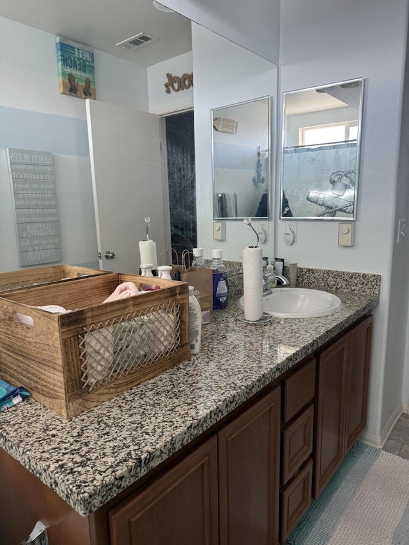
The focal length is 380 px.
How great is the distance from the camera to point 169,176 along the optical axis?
1502 mm

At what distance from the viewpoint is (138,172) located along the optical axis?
4.44 feet

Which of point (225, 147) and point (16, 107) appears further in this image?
point (225, 147)

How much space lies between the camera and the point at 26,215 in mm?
1047

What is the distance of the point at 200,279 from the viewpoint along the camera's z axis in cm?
159

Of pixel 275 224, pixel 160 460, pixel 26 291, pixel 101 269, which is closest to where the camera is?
pixel 160 460

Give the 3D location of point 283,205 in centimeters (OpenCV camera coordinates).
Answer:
(45, -39, 217)

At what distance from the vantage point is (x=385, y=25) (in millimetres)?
1729

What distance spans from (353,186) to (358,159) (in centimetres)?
13

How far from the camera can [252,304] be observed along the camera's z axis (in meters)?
1.55

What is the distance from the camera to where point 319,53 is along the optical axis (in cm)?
193

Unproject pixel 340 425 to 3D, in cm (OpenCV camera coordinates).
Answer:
(62, 70, 173)

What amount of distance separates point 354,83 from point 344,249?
82 cm

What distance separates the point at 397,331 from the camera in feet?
7.11

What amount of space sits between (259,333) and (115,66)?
1053 mm

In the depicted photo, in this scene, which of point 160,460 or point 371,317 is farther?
point 371,317

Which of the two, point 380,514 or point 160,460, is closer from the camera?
point 160,460

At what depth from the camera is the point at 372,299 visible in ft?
6.25

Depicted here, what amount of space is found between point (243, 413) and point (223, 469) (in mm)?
153

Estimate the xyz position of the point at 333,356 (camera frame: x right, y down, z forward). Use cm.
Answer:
(53, 35, 155)

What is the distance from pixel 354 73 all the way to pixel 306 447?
1719mm

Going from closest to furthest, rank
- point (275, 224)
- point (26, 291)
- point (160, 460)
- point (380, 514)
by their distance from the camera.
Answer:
point (160, 460) < point (26, 291) < point (380, 514) < point (275, 224)

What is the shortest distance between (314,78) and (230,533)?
2028 mm
